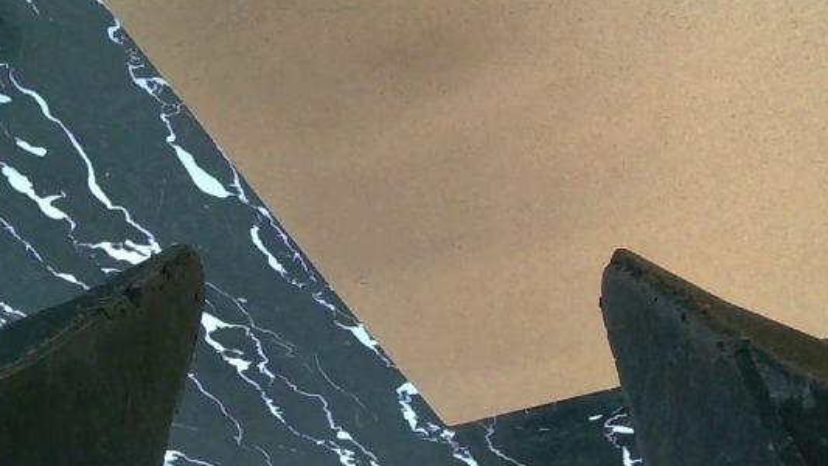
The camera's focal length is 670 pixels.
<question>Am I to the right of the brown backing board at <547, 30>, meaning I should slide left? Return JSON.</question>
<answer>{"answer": false}</answer>
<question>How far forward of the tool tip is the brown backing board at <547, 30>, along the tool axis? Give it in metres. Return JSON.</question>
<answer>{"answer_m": 0.077}</answer>
